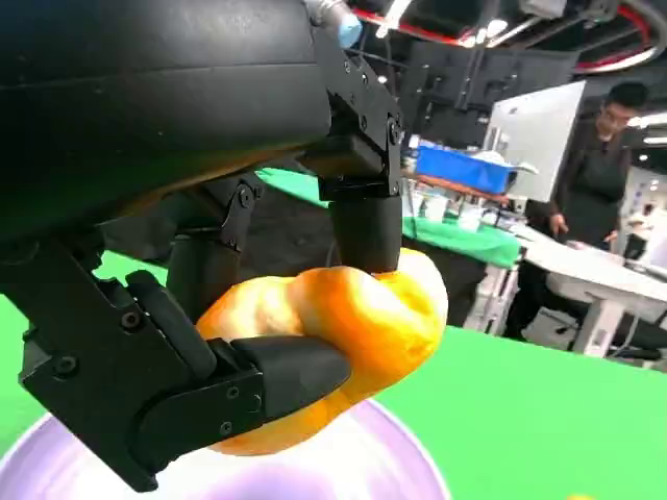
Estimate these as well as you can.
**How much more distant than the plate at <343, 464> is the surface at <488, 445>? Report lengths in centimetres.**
6.5 cm

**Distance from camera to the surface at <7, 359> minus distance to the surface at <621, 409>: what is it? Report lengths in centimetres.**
-16.2 cm

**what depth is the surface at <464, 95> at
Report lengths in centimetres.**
213.3 cm

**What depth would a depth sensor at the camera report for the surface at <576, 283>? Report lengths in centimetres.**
95.4 cm

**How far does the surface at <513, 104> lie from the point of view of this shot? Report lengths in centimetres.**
142.8 cm

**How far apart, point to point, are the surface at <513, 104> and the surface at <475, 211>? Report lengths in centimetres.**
71.1 cm

